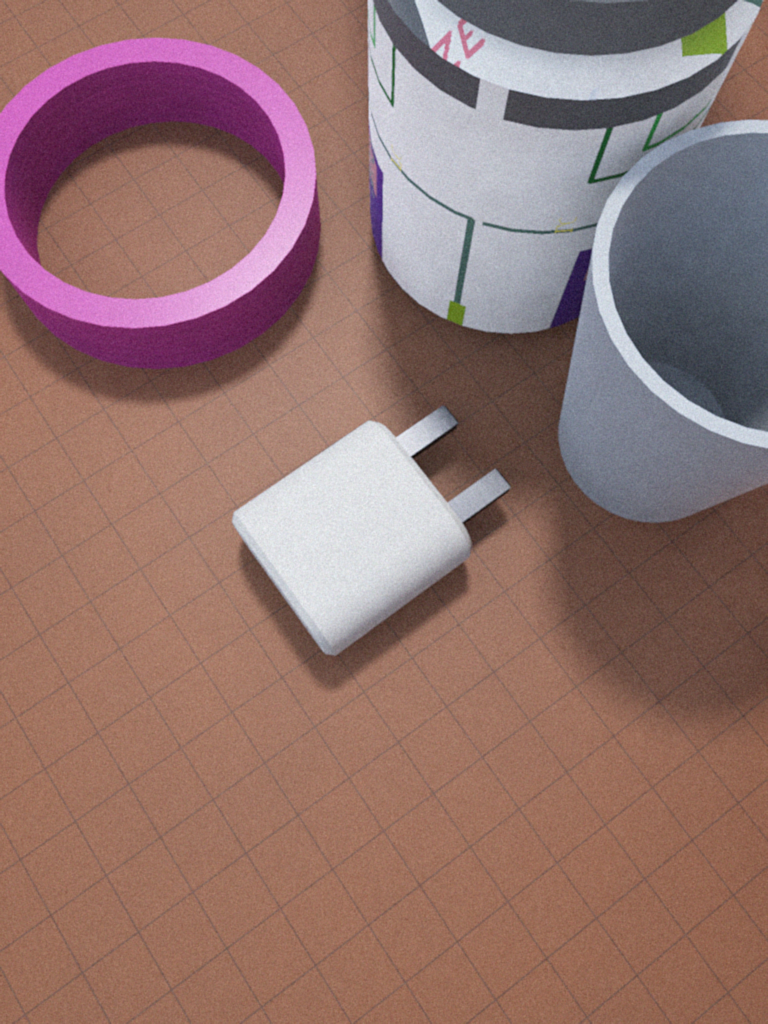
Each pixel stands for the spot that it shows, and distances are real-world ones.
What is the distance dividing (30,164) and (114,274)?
38 mm

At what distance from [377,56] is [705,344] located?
11.1cm

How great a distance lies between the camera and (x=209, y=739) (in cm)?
21.8

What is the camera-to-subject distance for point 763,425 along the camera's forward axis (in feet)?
0.72

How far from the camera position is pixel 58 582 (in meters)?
0.23

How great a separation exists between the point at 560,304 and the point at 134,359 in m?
0.12

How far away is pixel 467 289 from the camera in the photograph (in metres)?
0.23

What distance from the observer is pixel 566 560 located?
23.2 centimetres

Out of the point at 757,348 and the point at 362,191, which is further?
the point at 362,191

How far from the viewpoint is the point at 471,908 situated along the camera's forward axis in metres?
0.21

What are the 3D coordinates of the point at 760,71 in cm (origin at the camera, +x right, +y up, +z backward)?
(12.0, 14.0, -27.7)

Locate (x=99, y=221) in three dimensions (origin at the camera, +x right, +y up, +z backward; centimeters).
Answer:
(-8.5, 8.7, -26.0)

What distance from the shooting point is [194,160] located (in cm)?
26.6

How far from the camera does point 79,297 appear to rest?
0.23m

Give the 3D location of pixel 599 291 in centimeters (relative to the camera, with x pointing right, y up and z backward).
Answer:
(4.0, 4.1, -16.1)

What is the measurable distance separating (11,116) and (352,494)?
145mm

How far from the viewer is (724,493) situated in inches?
7.58

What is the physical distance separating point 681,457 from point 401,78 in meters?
0.10

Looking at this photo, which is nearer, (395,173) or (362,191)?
(395,173)

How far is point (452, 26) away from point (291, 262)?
8.8cm
